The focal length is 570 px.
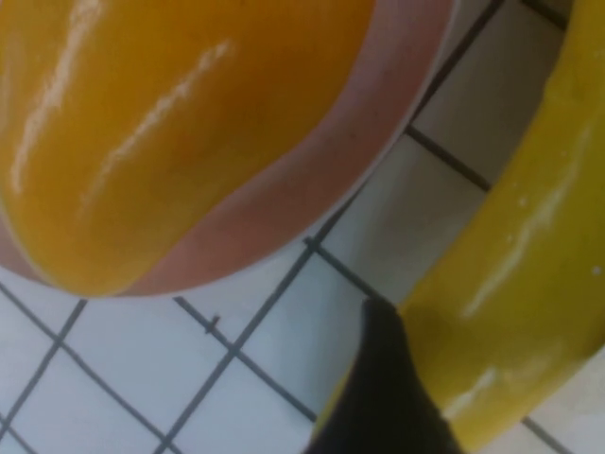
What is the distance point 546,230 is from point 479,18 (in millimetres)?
68

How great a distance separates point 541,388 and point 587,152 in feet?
0.160

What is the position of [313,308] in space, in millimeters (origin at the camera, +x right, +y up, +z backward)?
(4, -21, -175)

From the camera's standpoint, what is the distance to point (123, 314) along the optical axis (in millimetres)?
197

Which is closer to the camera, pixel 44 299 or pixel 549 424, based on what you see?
pixel 549 424

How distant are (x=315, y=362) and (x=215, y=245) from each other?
48 millimetres

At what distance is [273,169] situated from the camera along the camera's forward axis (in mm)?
172

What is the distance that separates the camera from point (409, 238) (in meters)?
0.164

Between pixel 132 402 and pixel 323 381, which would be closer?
pixel 323 381

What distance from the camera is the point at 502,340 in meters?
0.118

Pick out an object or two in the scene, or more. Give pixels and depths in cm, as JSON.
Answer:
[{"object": "banana", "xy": [510, 284], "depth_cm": 11.8}]

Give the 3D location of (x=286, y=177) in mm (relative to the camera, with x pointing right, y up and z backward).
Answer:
(-4, 19, -172)

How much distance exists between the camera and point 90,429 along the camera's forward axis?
206 millimetres

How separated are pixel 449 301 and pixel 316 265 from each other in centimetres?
5.7

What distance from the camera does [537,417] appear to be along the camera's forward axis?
15.7cm

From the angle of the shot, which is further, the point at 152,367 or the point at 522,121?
the point at 152,367

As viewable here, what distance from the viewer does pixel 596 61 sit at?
0.114 metres

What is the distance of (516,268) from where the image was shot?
11.7 cm
